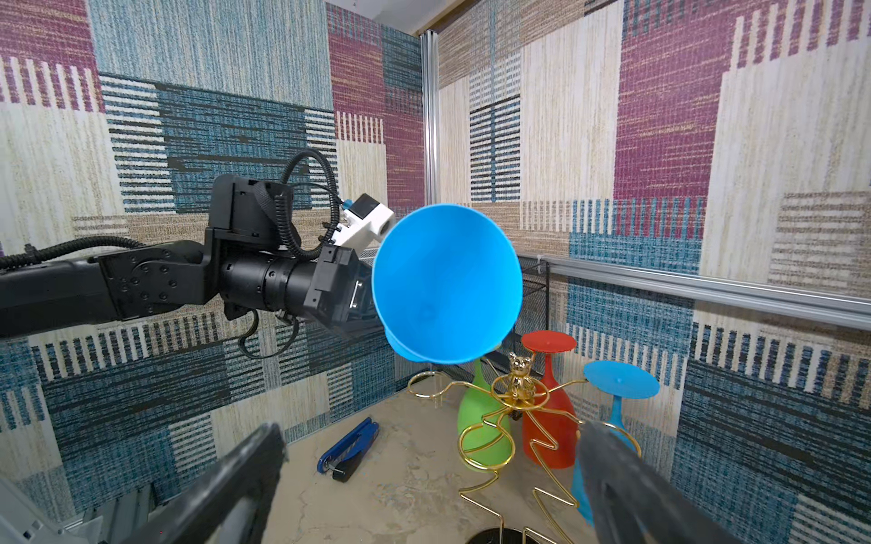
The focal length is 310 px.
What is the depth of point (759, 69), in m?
0.399
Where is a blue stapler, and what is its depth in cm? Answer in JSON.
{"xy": [343, 458], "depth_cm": 62.6}
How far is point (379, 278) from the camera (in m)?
0.183
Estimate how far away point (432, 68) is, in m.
0.871
